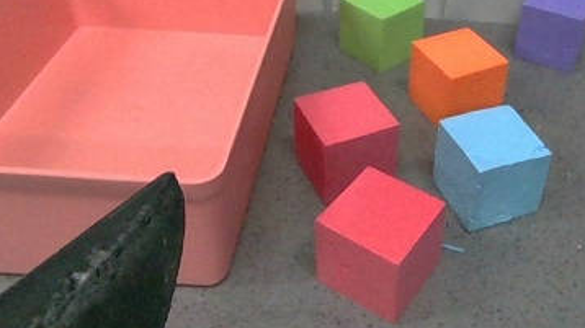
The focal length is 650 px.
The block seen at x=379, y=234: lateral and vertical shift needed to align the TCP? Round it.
The gripper is lined up with the block seen at x=379, y=234 once it moves 1 inch left and 8 inches down.

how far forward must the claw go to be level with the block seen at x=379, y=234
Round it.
In the gripper's forward direction, the gap from the tips to the block seen at x=379, y=234 measures 8 inches.

